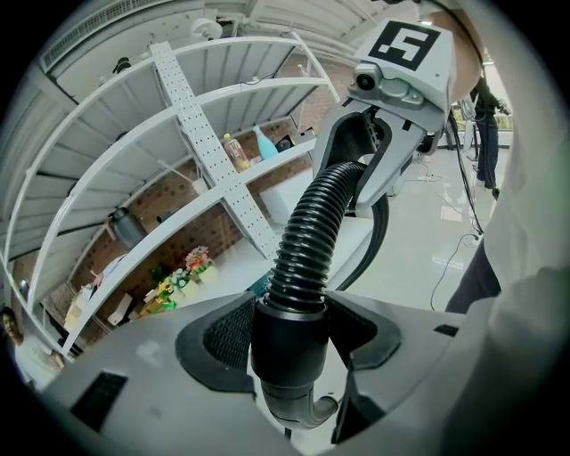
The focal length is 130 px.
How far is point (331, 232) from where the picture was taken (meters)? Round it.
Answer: The depth is 0.10 meters.
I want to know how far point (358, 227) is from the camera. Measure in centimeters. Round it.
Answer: 122 centimeters, roughly.
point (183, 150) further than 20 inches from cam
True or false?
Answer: True.
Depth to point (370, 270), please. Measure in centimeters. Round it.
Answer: Roughly 96 centimeters from the viewpoint.
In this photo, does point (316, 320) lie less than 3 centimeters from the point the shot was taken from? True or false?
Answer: False.
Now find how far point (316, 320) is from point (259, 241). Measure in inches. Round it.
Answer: About 22 inches, straight-line.
